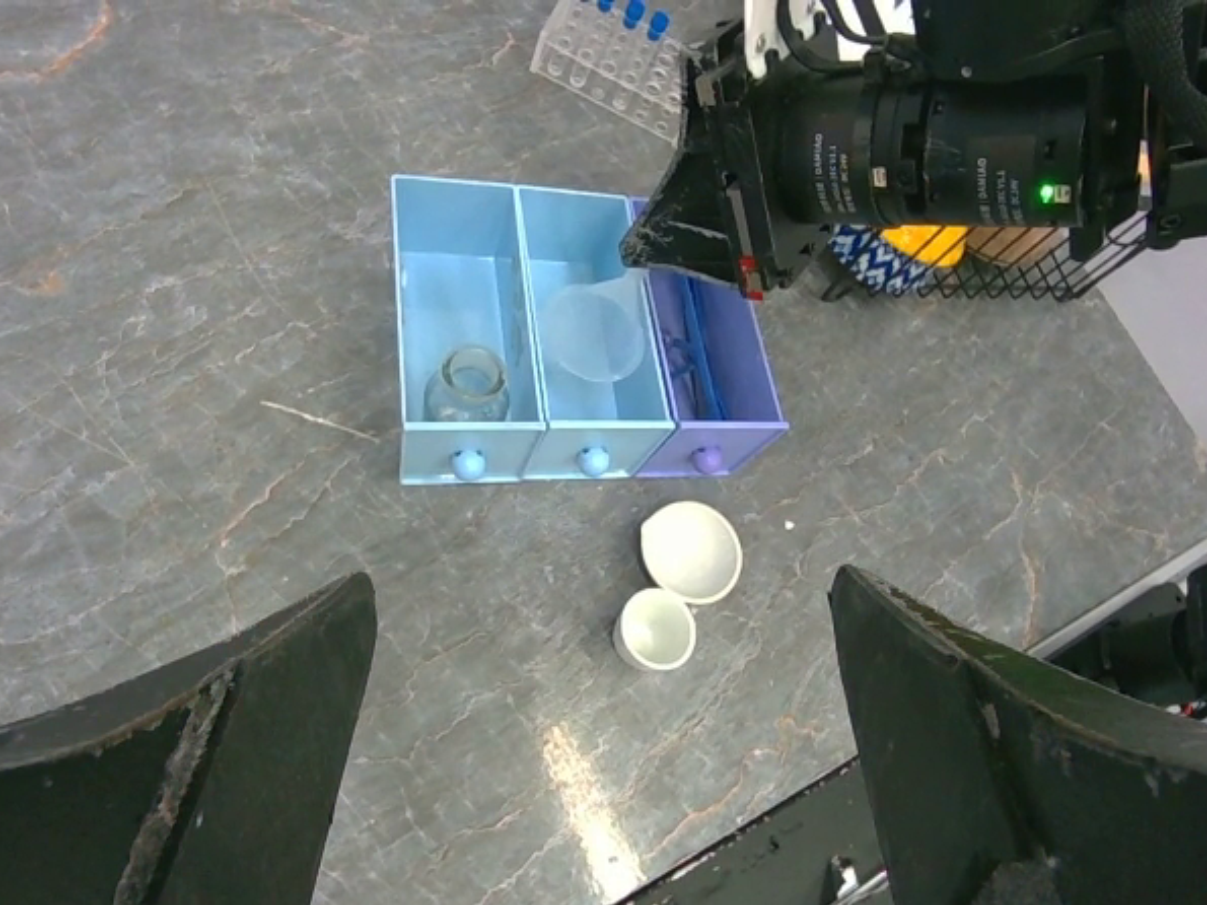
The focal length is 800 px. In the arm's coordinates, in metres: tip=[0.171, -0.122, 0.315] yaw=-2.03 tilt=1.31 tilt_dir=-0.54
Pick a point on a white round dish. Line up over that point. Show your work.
White round dish: pixel (692, 557)
Going straight down, the gripper lands at: (424, 753)
Offset right in the picture ~ 0.150 m
Offset up in the picture ~ 0.120 m
Picture right, in the arm's axes = (cos(yaw), sin(yaw)) = (cos(-2.03), sin(-2.03)) = (-0.443, -0.896)
Picture up, in the arm's axes = (-sin(yaw), cos(yaw)) = (0.896, -0.443)
Move = offset right * picture right + offset up * picture up = 0.150 * (-0.443, -0.896) + 0.120 * (0.896, -0.443) = (0.041, -0.188) m
Goal = tip + move = (0.171, -0.122) + (0.041, -0.188) = (0.212, -0.310) m
Distance to move = sqrt(0.041**2 + (-0.188)**2) = 0.192 m
Lined up before moving (within 0.02 m)? 0.192 >= 0.02, so no
